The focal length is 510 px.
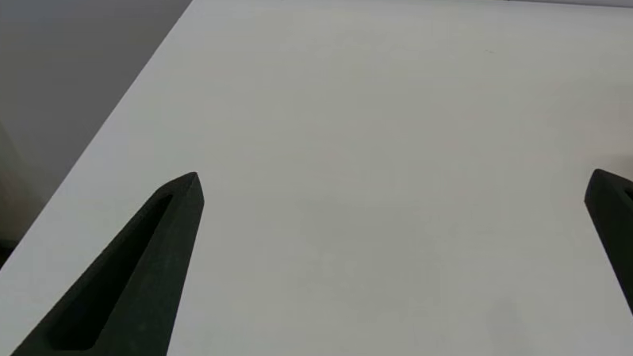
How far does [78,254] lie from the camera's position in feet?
1.19

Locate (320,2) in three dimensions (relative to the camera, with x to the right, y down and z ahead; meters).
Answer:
(0.007, -0.228, 0.685)

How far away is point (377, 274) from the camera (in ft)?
1.12

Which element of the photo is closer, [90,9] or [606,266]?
[606,266]

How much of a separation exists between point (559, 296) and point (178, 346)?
0.24m

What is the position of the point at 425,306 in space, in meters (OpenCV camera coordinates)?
(0.071, 0.083, 0.321)

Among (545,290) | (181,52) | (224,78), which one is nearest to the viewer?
(545,290)

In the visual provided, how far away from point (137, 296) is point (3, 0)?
35.30 inches

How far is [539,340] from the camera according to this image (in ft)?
0.98

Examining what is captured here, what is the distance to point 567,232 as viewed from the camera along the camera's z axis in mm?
368

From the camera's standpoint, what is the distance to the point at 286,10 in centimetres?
66.6

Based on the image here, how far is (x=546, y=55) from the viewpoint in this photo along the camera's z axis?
583 millimetres

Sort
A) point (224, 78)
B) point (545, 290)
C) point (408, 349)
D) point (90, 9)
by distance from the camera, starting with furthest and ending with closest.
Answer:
point (90, 9)
point (224, 78)
point (545, 290)
point (408, 349)

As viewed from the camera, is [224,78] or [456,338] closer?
[456,338]

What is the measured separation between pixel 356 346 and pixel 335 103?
26.7cm

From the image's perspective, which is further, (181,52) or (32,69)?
(32,69)

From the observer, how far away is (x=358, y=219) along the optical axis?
0.38 m

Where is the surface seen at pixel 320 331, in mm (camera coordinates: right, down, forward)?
(3, 94, 310)

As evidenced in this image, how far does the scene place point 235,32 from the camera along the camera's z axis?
61.8 centimetres

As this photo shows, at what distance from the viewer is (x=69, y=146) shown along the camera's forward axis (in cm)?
100.4

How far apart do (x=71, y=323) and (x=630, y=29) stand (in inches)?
29.35

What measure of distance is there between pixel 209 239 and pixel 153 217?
273 millimetres

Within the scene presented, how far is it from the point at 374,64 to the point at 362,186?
0.665 ft
